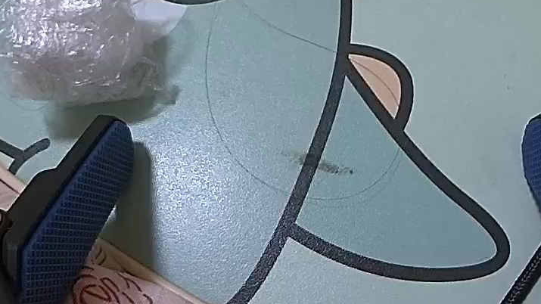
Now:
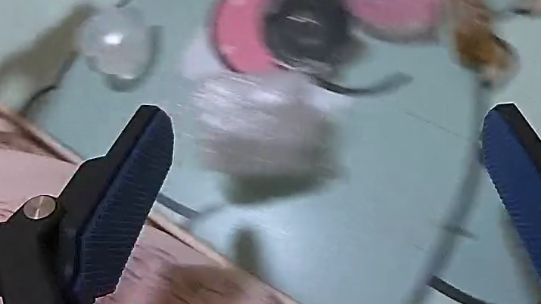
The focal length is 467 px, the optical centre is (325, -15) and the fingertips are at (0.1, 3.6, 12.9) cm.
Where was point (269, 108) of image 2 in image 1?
[78, 16]
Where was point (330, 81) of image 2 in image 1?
out of view
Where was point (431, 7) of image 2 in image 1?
out of view
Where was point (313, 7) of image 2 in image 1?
out of view
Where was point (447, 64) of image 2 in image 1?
out of view
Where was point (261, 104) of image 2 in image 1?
[69, 13]
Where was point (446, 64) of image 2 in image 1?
out of view
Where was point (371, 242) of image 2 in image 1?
[212, 180]
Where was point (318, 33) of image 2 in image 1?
out of view
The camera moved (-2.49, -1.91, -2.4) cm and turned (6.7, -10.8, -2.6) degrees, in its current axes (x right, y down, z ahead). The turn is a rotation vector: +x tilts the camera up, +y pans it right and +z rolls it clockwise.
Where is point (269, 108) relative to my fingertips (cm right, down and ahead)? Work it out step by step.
Match in image 1: (78, 16)
Lens distortion: too large to triangulate
Depth ≈ 13.9 cm
Right of the camera = (x - centre x) · depth / focal length = (269 - 325) · 13.9 / 467 = -1.7 cm
Down from the camera = (y - centre y) · depth / focal length = (108 - (-15)) · 13.9 / 467 = 3.7 cm
From the fingertips = (right, down, depth) - fingertips = (-1.7, 3.7, 13.9) - (0.1, 3.6, 12.9) = (-1.8, 0.1, 1.0) cm
Between the fingers? maybe
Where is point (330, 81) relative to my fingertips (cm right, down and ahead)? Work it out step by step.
Match in image 1: out of view, so can't triangulate
Depth ≈ 17.6 cm
Right of the camera = (x - centre x) · depth / focal length = (330 - 325) · 17.6 / 467 = 0.2 cm
Down from the camera = (y - centre y) · depth / focal length = (81 - (-15)) · 17.6 / 467 = 3.6 cm
From the fingertips = (right, down, depth) - fingertips = (0.2, 3.6, 17.6) - (0.1, 3.6, 12.9) = (0.1, 0.0, 4.7) cm
Between the fingers? no
